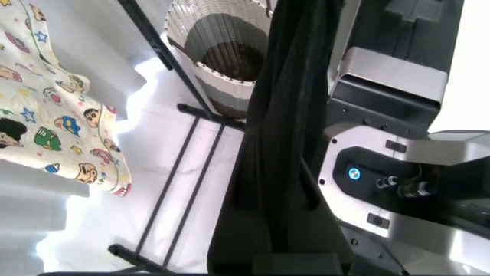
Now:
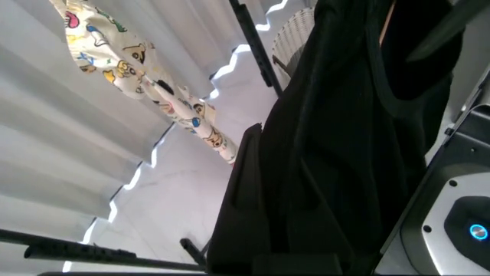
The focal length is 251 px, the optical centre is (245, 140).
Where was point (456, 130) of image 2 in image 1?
[332, 96]
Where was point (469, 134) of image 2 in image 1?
[340, 98]
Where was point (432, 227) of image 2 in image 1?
[325, 179]
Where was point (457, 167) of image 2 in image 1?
[334, 127]
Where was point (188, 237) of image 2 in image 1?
[118, 242]
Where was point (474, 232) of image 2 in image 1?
[352, 175]
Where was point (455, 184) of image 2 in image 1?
[335, 141]
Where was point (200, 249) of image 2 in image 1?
[133, 250]
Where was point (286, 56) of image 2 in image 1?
[181, 36]
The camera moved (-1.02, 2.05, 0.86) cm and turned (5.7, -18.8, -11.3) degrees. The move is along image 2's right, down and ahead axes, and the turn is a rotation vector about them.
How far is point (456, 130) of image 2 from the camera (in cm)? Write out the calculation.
In image 1: (332, 96)
Lens distortion: small
Corrected for the turn = (332, 96) rotated by (-5.7, 18.8, 11.3) degrees = (445, 146)
Disparity in y = 146 − 130 = 16 px
Pixels from centre = 146 − 140 = 6 px
Depth = (focal length × move down − pixels from centre × move ahead) ÷ disparity = (251 × 2.05 − 6 × 0.86) ÷ 16 = (514.55 − 5.16) ÷ 16 = 509.39 ÷ 16 = 31.8 cm
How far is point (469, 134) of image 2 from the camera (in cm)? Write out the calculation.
In image 1: (340, 98)
Lens distortion: small
Corrected for the turn = (340, 98) rotated by (-5.7, 18.8, 11.3) degrees = (456, 150)
Disparity in y = 150 − 134 = 16 px
Pixels from centre = 150 − 140 = 10 px
Depth = (focal length × move down − pixels from centre × move ahead) ÷ disparity = (251 × 2.05 − 10 × 0.86) ÷ 16 = (514.55 − 8.6) ÷ 16 = 505.95 ÷ 16 = 31.6 cm
